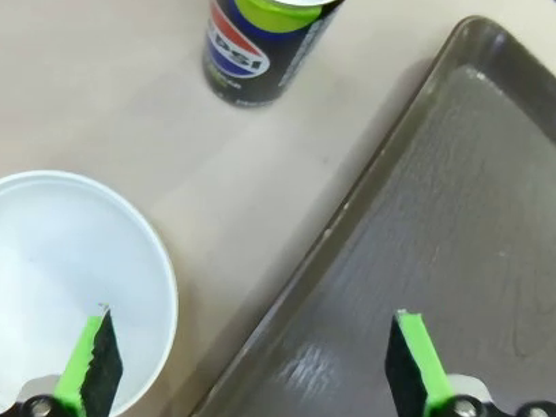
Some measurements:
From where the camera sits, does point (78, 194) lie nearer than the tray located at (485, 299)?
yes

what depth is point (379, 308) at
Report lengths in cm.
It's roughly 25.9cm from the lens.

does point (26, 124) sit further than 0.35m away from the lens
no

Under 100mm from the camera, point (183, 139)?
no

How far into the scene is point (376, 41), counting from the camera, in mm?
Maybe 276mm.

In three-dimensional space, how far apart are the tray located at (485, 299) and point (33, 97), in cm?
Close to 27.9cm.

